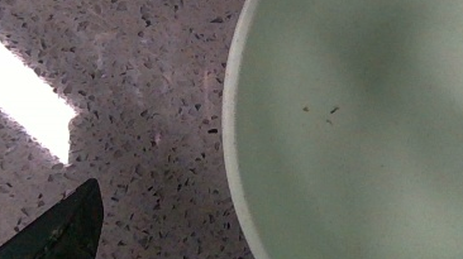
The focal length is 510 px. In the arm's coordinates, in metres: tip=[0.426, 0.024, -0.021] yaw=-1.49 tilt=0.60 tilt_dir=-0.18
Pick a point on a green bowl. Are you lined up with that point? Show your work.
Green bowl: pixel (449, 41)
Going straight down, the gripper lands at: (247, 158)
Offset right in the picture ≈ 0.063 m
Offset up in the picture ≈ 0.039 m
Picture right, in the arm's axes = (cos(yaw), sin(yaw)) = (cos(-1.49), sin(-1.49)) = (0.081, -0.997)
Picture up, in the arm's axes = (-sin(yaw), cos(yaw)) = (0.997, 0.081)
Move = offset right · picture right + offset up · picture up = 0.063 · (0.081, -0.997) + 0.039 · (0.997, 0.081) = (0.044, -0.060) m
New position = tip + move = (0.426, 0.024) + (0.044, -0.060) = (0.470, -0.036) m
Distance to move = √(0.044² + (-0.060)²) = 0.074 m
Lined up (within 0.02 m)? 0.074 ≥ 0.02, so no
